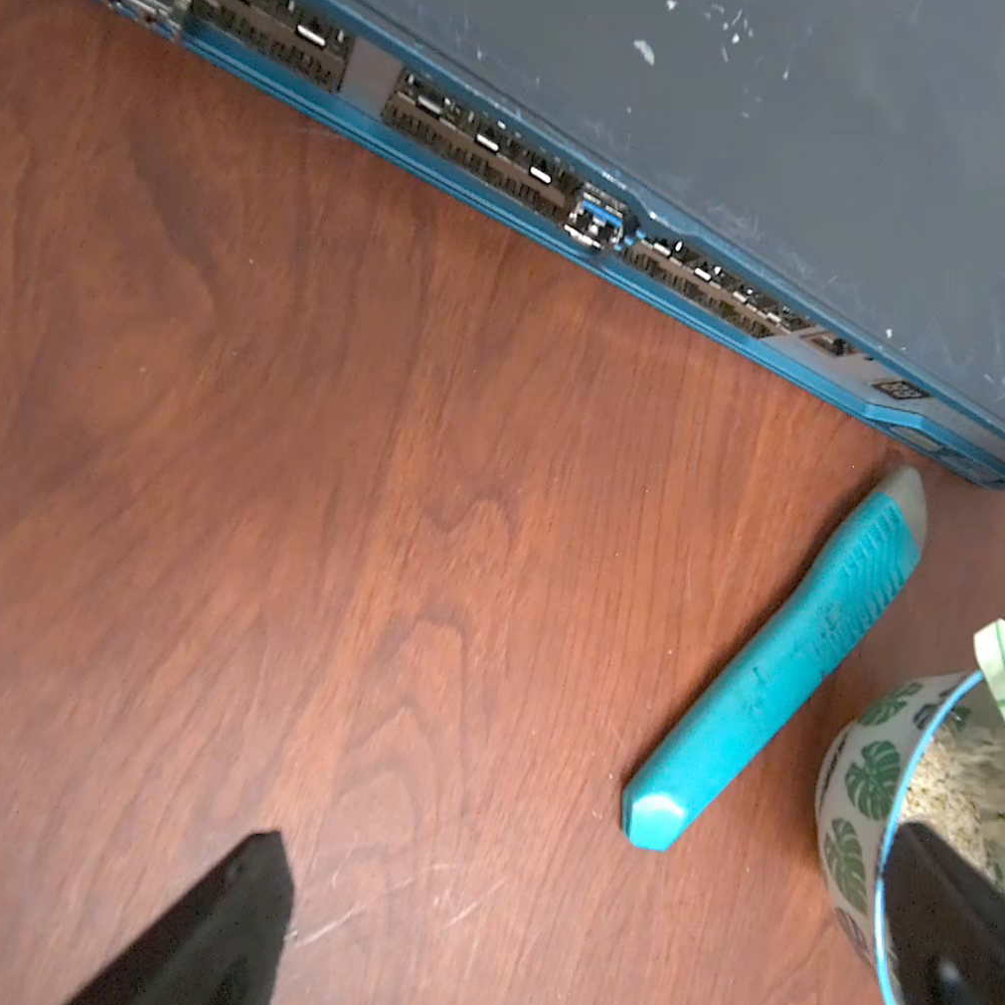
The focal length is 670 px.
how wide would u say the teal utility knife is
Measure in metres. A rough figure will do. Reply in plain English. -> Around 0.03 meters, I'd say.
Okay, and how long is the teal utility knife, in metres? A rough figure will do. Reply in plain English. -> I make the teal utility knife about 0.15 meters.
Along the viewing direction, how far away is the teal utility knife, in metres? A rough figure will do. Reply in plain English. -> 0.21 meters or so.
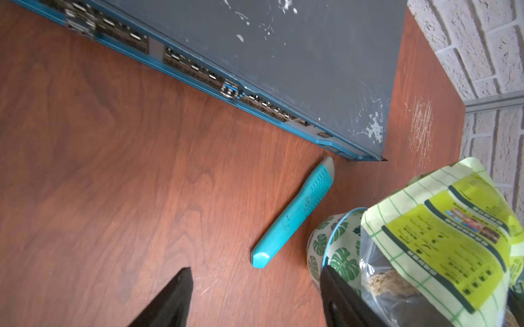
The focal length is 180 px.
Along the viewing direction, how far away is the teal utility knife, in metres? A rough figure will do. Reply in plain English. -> 0.23 meters or so.
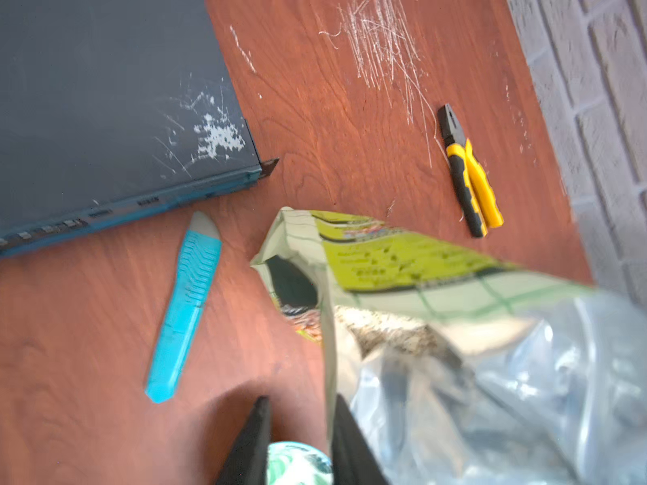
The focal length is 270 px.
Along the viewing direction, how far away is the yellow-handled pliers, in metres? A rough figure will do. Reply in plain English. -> 0.39 meters or so.
